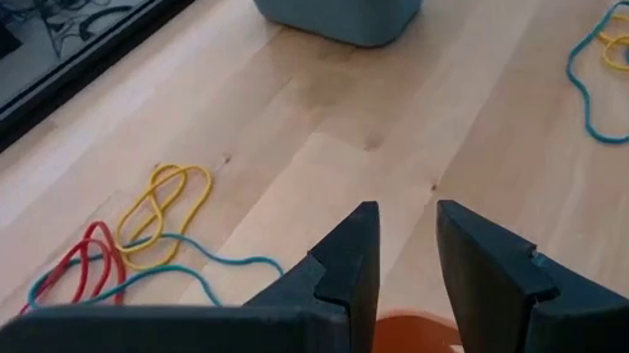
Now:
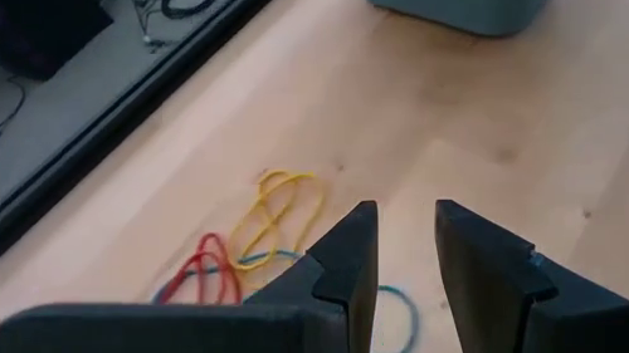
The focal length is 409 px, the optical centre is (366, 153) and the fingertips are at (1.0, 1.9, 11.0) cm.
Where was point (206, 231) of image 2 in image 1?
[94, 220]
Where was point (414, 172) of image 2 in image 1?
[294, 161]
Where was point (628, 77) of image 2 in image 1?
[474, 79]
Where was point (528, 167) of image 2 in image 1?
[391, 153]
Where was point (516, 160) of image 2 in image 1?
[380, 147]
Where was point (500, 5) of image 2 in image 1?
[371, 19]
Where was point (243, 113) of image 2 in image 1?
[140, 115]
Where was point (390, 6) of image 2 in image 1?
[283, 22]
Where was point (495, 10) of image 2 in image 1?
[368, 23]
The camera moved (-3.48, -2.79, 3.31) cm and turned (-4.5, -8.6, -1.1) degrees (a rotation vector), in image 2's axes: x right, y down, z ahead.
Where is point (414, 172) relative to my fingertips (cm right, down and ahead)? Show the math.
Same point in image 1: (294, 161)
Lens distortion: small
Without the rotation = (294, 161) rotated by (4.5, 8.6, 1.1) degrees = (356, 128)
Disparity in x = 356 - 414 = -58 px
Pixels from centre = 356 - 366 = -10 px
Depth = (focal length * move right - pixels from centre * move ahead) / disparity = (409 * (-3.48) - (-10) * 3.31) / (-58) = (-1423.32 - (-33.1)) / (-58) = -1390.22 / (-58) = 24.0 cm
Right of the camera = (x - centre x) * depth / focal length = (414 - 366) * 24.0 / 409 = 2.8 cm
Down from the camera = (y - centre y) * depth / focal length = (172 - 153) * 24.0 / 409 = 1.1 cm
Offset = (right, down, depth) - fingertips = (2.8, 1.1, 24.0) - (1.0, 1.9, 11.0) = (1.8, -0.8, 13.0) cm
Is that point where the fingertips would close? no
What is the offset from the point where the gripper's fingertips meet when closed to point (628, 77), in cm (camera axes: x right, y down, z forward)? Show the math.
Same point in image 1: (474, 79)
Lens distortion: small
Without the rotation = (474, 79) rotated by (4.5, 8.6, 1.1) degrees = (547, 43)
Disparity in x = 547 - 628 = -81 px
Pixels from centre = 547 - 366 = 181 px
Depth = (focal length * move right - pixels from centre * move ahead) / disparity = (409 * (-3.48) - 181 * 3.31) / (-81) = (-1423.32 - 599.11) / (-81) = -2022.43 / (-81) = 25.0 cm
Right of the camera ~ 16.2 cm
Down from the camera ~ -4.7 cm
Offset = (right, down, depth) - fingertips = (16.2, -4.7, 25.0) - (1.0, 1.9, 11.0) = (15.2, -6.6, 14.0) cm
Is that point where the fingertips would close? no
